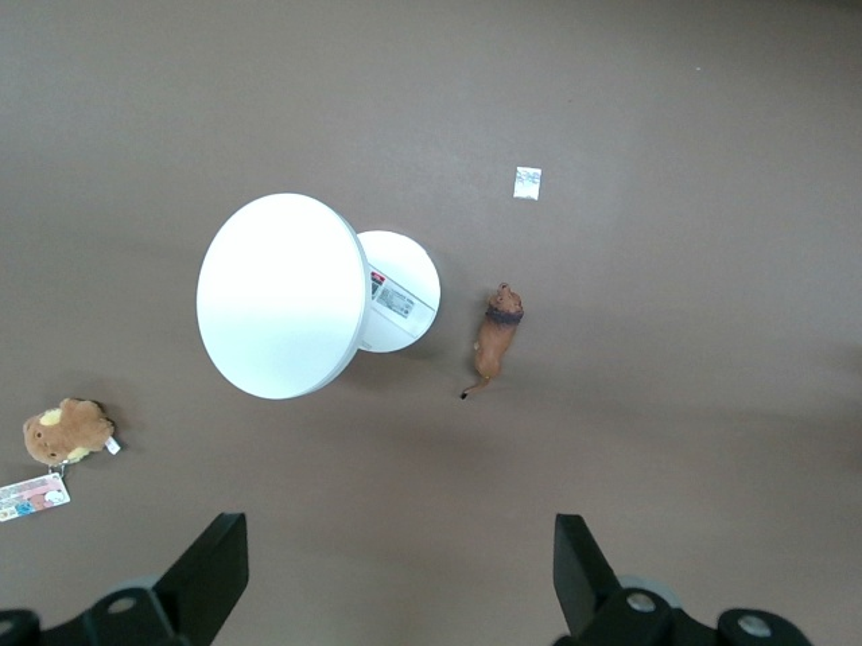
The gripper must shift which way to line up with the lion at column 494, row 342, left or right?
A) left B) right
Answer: B
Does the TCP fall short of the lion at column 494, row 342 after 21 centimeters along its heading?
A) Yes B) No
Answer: A
